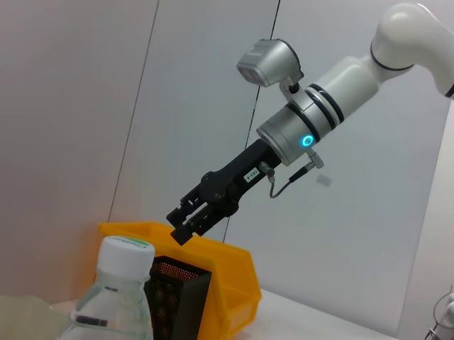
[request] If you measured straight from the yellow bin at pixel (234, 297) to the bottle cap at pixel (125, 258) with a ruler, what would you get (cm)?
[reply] 44.7
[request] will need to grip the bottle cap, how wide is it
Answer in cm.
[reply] 3.1
